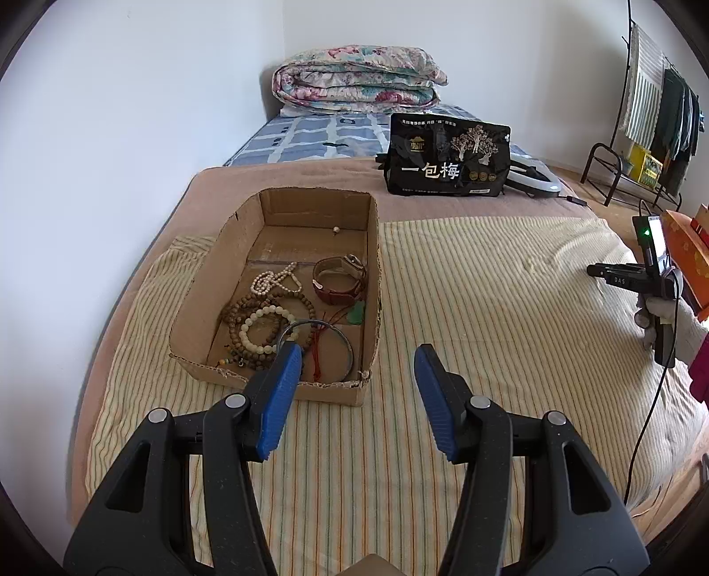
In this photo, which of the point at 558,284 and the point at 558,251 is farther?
the point at 558,251

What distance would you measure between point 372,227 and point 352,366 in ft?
0.527

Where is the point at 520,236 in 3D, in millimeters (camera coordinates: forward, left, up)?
(386, -269, 70)

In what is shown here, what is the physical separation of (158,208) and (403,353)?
1.612ft

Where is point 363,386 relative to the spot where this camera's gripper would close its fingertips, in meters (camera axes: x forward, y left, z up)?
(0.047, -0.006, -0.038)

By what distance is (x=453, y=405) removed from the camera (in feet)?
0.239

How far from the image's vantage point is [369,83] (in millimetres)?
927

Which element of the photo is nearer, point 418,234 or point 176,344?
point 176,344

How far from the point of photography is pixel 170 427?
0.192ft

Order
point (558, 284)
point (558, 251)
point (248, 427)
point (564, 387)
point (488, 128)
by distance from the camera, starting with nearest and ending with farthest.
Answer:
point (248, 427)
point (564, 387)
point (558, 284)
point (558, 251)
point (488, 128)

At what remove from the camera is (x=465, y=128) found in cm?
39.6

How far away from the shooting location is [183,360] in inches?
6.83

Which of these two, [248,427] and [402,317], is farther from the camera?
[402,317]

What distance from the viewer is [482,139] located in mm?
408

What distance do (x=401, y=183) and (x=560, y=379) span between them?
1.289 ft

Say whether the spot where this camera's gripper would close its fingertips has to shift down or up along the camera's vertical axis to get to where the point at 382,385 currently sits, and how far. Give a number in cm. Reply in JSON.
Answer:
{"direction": "down", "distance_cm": 6.1}

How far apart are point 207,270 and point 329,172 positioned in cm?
36.5

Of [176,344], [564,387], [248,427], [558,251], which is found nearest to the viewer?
[248,427]

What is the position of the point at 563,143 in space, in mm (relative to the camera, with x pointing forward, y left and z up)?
(1439, -1596, 1043)

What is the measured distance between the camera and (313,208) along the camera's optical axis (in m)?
0.368

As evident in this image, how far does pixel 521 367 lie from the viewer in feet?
0.776

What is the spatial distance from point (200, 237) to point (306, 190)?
0.616 ft

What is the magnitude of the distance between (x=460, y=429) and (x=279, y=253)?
31.2cm

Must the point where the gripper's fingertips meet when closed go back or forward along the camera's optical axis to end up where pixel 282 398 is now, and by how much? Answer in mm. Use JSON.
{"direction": "back", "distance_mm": 45}

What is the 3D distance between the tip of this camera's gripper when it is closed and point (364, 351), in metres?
0.112

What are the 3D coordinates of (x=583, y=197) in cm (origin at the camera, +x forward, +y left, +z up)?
(126.9, -150.3, 53.8)

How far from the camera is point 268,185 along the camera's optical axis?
0.497 meters
